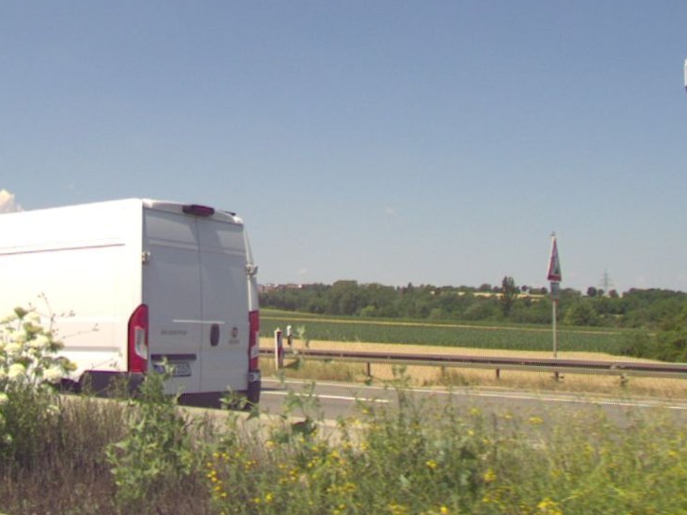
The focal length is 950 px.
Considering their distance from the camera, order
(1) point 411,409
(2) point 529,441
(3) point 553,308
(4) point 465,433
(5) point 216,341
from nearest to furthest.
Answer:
1. (1) point 411,409
2. (5) point 216,341
3. (2) point 529,441
4. (4) point 465,433
5. (3) point 553,308

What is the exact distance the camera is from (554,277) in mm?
23331

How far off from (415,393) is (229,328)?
4.21 m

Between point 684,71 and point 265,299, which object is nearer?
point 265,299

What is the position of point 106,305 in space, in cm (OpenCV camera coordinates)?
(-217, 44, 854)

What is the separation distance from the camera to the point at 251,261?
26.3 ft

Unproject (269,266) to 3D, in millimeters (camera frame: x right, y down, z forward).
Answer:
(-650, 83, 8289)

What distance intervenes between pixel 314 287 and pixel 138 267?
1649 millimetres

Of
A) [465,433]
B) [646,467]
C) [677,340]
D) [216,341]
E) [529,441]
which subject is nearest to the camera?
[216,341]

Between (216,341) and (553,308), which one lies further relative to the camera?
(553,308)

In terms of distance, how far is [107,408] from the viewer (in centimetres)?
834

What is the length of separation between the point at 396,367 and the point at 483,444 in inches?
336

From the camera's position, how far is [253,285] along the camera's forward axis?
26.3 ft

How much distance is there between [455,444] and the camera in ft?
38.3

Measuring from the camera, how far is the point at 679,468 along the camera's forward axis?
10.7 m

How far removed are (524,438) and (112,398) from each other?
21.4ft

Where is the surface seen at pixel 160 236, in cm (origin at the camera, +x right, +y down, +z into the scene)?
(-161, -18, 832)

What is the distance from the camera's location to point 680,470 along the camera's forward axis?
10.4m

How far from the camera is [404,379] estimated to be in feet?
12.5

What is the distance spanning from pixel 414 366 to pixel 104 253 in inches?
213

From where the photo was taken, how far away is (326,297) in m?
9.13

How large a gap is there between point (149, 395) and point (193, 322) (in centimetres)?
102
